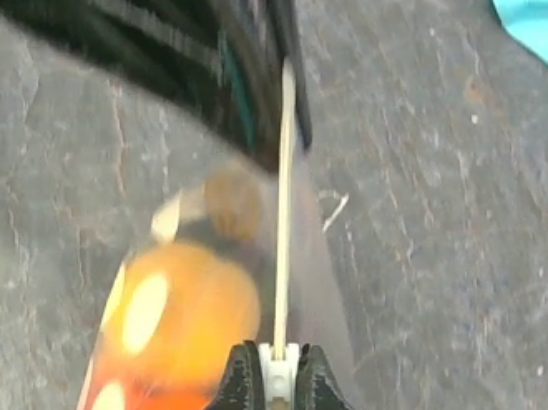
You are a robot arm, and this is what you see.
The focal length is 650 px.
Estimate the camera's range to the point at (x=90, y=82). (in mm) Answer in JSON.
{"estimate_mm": 424}
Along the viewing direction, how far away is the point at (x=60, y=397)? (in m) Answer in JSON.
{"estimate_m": 0.368}
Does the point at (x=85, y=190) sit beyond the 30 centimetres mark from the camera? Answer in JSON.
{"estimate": true}
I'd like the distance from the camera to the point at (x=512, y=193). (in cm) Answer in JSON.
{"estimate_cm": 47.9}
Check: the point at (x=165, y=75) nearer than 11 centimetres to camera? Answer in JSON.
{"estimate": false}
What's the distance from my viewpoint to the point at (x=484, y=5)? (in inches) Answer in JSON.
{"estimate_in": 20.3}
